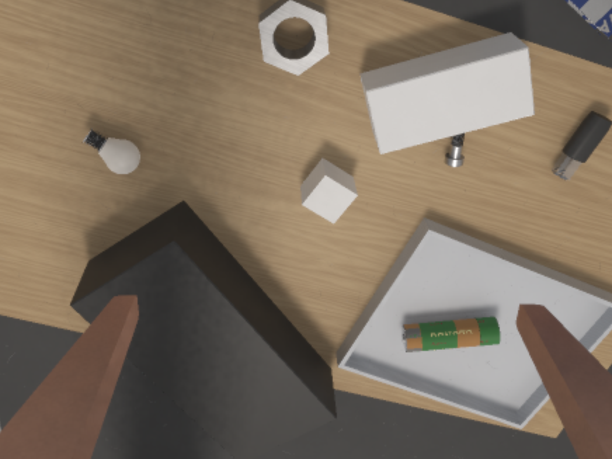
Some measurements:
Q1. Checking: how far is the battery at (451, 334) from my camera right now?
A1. 19.6 inches.

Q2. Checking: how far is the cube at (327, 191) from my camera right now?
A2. 16.6 inches.

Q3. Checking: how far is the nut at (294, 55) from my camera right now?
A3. 15.3 inches.

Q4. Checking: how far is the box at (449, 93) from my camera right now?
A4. 15.1 inches.

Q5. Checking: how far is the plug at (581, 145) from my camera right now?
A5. 16.9 inches.

